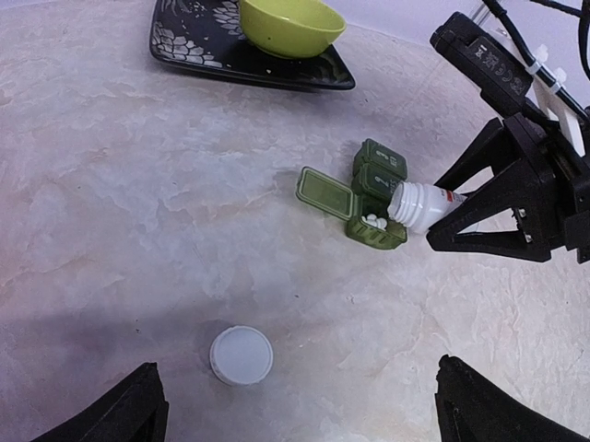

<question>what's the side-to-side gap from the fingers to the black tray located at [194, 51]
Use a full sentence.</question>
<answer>Seen from the wrist camera, the black tray located at [194, 51] is offset from the fingertips by 9cm to the left.</answer>
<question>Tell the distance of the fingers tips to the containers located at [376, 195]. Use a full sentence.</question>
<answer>The gap between the jaw tips and the containers located at [376, 195] is about 16cm.</answer>
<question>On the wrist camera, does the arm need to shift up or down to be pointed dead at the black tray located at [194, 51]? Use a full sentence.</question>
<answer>Pointing the TCP at the black tray located at [194, 51] means moving it in the image up.</answer>
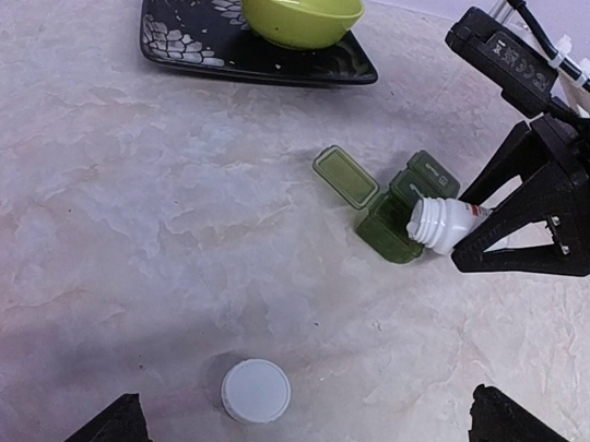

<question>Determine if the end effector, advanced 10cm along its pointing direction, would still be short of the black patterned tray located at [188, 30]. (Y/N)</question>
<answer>Y</answer>
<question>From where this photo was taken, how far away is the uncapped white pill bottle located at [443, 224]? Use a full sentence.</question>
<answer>Relative to the camera, the uncapped white pill bottle located at [443, 224] sits at a depth of 20cm.</answer>
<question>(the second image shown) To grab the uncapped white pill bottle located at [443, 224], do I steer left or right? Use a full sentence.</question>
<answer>Relative to my fingers, the uncapped white pill bottle located at [443, 224] is on my right.</answer>
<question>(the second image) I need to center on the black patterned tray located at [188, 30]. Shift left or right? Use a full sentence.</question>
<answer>To line up with the black patterned tray located at [188, 30], the gripper must shift left.</answer>
